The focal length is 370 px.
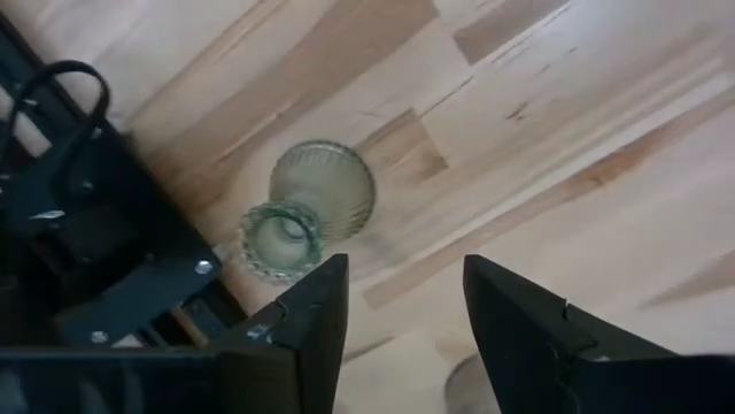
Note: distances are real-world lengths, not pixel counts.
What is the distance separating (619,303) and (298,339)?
0.978ft

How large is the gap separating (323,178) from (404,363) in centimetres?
15.7

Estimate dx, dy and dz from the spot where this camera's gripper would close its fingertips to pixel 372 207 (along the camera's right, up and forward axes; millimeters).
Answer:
(-9, 21, 146)

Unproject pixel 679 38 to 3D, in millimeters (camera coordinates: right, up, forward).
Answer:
(193, 108, 230)

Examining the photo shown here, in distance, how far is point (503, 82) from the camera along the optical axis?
0.773ft

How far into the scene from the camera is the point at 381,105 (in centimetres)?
23.8

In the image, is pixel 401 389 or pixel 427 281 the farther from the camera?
pixel 401 389

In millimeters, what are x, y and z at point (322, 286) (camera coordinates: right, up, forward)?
(-11, -16, 81)

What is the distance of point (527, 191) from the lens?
0.25 metres

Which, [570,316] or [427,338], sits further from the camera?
[427,338]

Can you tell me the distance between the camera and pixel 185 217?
0.789ft

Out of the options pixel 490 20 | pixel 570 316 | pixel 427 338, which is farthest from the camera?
pixel 427 338

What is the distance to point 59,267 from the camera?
7.45 inches

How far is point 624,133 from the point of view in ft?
0.80

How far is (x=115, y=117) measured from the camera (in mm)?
237

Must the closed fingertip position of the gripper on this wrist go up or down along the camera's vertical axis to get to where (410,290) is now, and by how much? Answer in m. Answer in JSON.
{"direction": "down", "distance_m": 0.039}

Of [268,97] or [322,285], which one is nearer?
[322,285]

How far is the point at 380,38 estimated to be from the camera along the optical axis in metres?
0.23

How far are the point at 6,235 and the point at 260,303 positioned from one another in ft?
0.48

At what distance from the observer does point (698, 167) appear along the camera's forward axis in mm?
251

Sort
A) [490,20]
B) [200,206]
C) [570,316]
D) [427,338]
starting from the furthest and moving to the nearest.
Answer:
1. [427,338]
2. [200,206]
3. [490,20]
4. [570,316]

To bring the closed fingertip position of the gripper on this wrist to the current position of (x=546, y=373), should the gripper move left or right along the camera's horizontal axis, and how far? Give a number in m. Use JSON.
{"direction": "right", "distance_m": 0.019}

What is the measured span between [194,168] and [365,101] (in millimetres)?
122

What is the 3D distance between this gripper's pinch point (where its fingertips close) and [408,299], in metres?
0.17

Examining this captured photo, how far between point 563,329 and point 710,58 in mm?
276

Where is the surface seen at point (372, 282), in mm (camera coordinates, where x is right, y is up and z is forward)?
(2, -52, 270)

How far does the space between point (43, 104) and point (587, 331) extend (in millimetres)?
307
